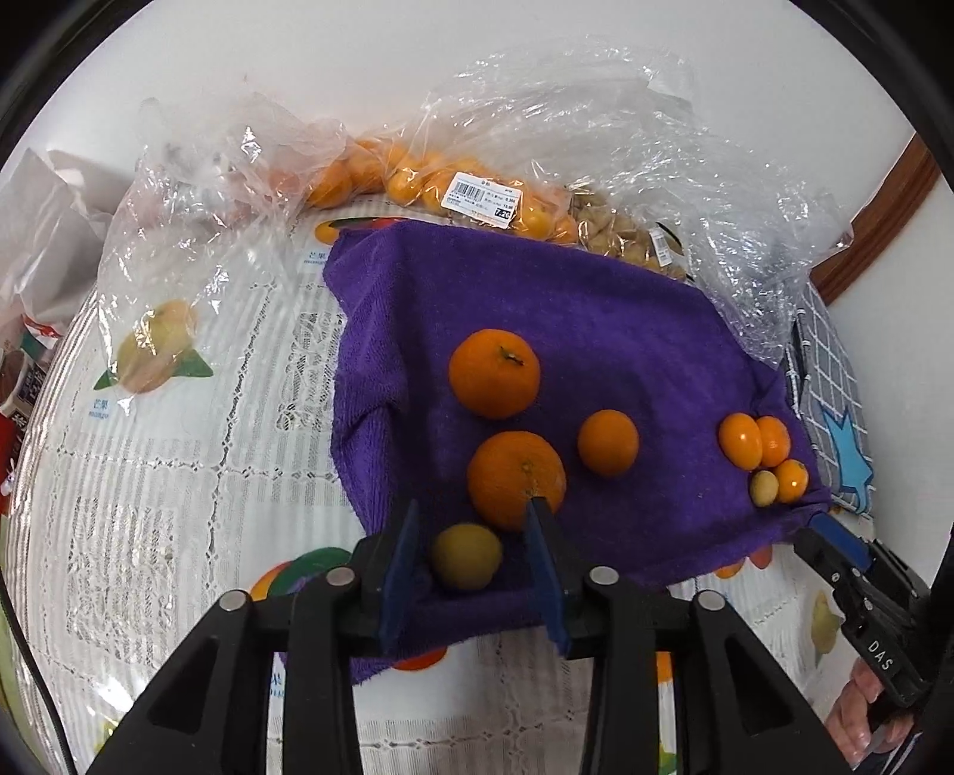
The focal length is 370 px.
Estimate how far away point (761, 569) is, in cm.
18.2
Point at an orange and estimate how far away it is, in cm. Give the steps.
Location: (514, 467)
Edge pixels: (471, 500), (558, 457)
Apparent size = sqrt((558 - 471)^2 + (500 - 457)^2) = 97 px
True size: about 3.9 cm
Depth = focal length * true size / apparent size = 370 * 3.9 / 97 = 14.9 cm
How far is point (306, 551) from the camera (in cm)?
13.2
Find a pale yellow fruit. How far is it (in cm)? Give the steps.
Location: (465, 552)
Edge pixels: (430, 555), (502, 559)
Apparent size = sqrt((502 - 430)^2 + (559 - 555)^2) = 72 px
True size: about 2.6 cm
Depth = focal length * true size / apparent size = 370 * 2.6 / 72 = 13.4 cm
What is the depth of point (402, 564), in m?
0.086
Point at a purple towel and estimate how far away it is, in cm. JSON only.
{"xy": [631, 340], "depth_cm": 24.3}
